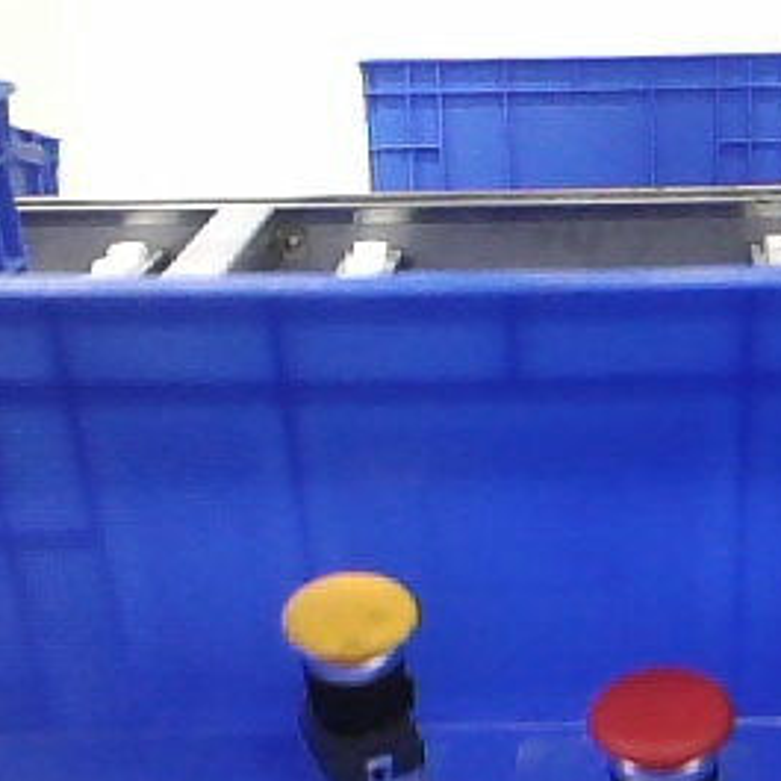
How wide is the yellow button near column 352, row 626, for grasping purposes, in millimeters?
About 39 millimeters.
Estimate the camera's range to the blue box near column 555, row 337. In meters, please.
Depth: 0.427 meters.
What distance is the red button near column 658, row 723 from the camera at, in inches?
The red button near column 658, row 723 sits about 14.7 inches away.
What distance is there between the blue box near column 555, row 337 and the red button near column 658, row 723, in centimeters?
Roughly 12.3 centimeters.
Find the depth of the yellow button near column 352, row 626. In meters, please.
0.415 meters or so.
